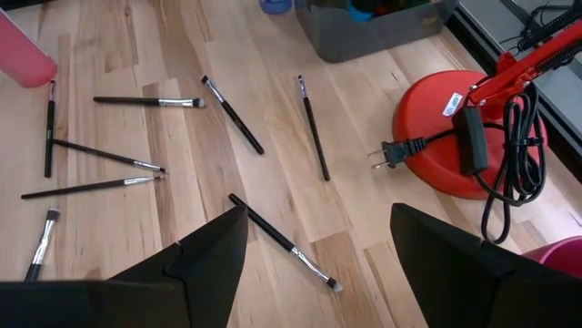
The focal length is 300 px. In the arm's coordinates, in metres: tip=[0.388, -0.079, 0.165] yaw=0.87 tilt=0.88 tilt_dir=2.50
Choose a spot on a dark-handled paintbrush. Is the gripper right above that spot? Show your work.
Dark-handled paintbrush: pixel (284, 241)
Spot straight below the gripper: (323, 282)
Gap right in the image ≈ -0.035 m
Gap up in the image ≈ 0.035 m
Image right, in the arm's axes = (cos(yaw), sin(yaw)) = (cos(0.87), sin(0.87)) = (0.645, 0.764)
Image up, in the arm's axes = (-sin(yaw), cos(yaw)) = (-0.764, 0.645)
Move = gap right · image right + gap up · image up = -0.035 · (0.645, 0.764) + 0.035 · (-0.764, 0.645) = (-0.049, -0.004) m
New position = tip + move = (0.388, -0.079) + (-0.049, -0.004) = (0.339, -0.083) m
Distance to move = √((-0.049)² + (-0.004)²) = 0.049 m
Lined up (within 0.02 m)? 0.049 ≥ 0.02, so no
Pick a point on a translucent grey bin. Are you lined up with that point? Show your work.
Translucent grey bin: pixel (344, 39)
Spot straight below the gripper: (323, 282)
Gap right in the image ≈ 0.034 m
Gap up in the image ≈ 0.259 m
Image right, in the arm's axes = (cos(yaw), sin(yaw)) = (cos(0.87), sin(0.87)) = (0.645, 0.764)
Image up, in the arm's axes = (-sin(yaw), cos(yaw)) = (-0.764, 0.645)
Move = gap right · image right + gap up · image up = 0.034 · (0.645, 0.764) + 0.259 · (-0.764, 0.645) = (-0.176, 0.193) m
New position = tip + move = (0.388, -0.079) + (-0.176, 0.193) = (0.212, 0.114) m
Distance to move = √((-0.176)² + 0.193²) = 0.261 m
Lined up (within 0.02 m)? 0.261 ≥ 0.02, so no
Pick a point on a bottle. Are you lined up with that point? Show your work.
Bottle: pixel (27, 64)
Spot straight below the gripper: (323, 282)
Gap right in the image ≈ -0.345 m
Gap up in the image ≈ 0.238 m
Image right, in the arm's axes = (cos(yaw), sin(yaw)) = (cos(0.87), sin(0.87)) = (0.645, 0.764)
Image up, in the arm's axes = (-sin(yaw), cos(yaw)) = (-0.764, 0.645)
Move = gap right · image right + gap up · image up = -0.345 · (0.645, 0.764) + 0.238 · (-0.764, 0.645) = (-0.404, -0.110) m
New position = tip + move = (0.388, -0.079) + (-0.404, -0.110) = (-0.016, -0.189) m
Distance to move = √((-0.404)² + (-0.110)²) = 0.419 m
Lined up (within 0.02 m)? 0.419 ≥ 0.02, so no
